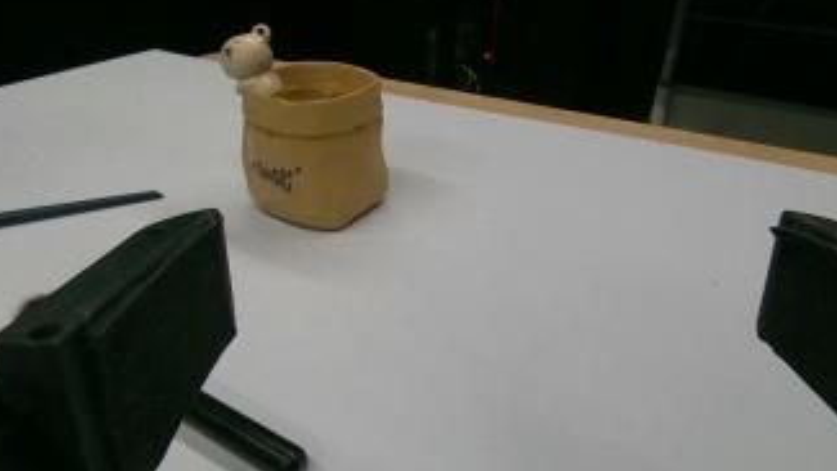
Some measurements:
Was the camera aimed too far left to have the black handle centred?
a. no
b. yes
a
Would the black handle have to move leftward in the picture to reach its centre?
a. no
b. yes
a
